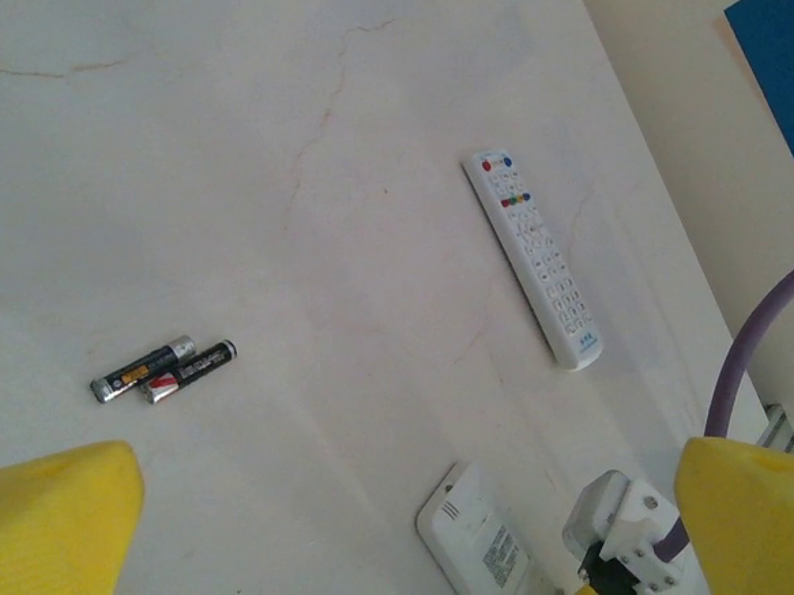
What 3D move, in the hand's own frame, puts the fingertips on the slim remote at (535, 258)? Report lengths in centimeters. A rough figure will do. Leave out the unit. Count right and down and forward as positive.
[10, 10, 30]
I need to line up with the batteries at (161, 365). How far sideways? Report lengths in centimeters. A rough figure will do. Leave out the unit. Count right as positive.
-10
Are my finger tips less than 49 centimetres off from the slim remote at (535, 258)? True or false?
True
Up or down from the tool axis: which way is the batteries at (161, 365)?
down
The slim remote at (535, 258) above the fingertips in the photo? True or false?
True
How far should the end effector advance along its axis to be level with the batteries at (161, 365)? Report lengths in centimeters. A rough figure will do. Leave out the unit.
11
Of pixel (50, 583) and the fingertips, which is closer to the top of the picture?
The fingertips
